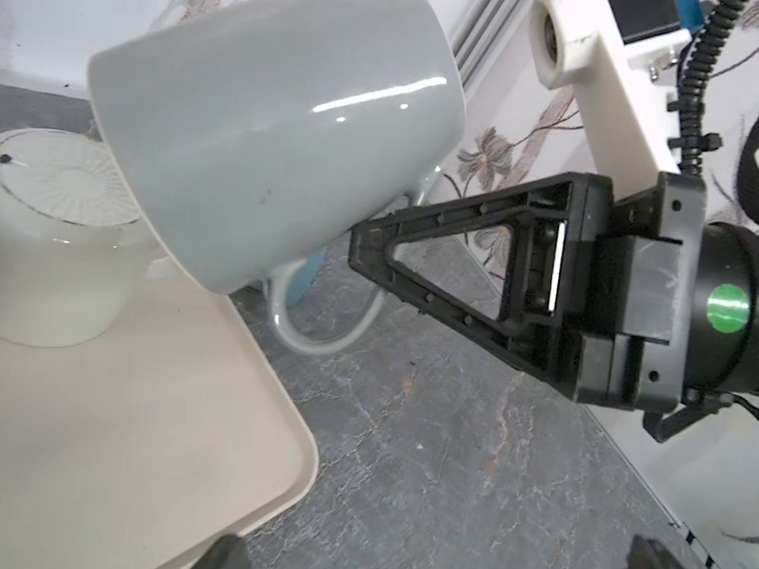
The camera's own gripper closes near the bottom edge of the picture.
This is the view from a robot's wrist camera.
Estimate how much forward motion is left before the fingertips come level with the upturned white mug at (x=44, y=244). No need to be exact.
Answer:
About 16 centimetres.
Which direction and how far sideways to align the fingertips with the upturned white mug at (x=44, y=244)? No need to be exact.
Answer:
19 centimetres left.
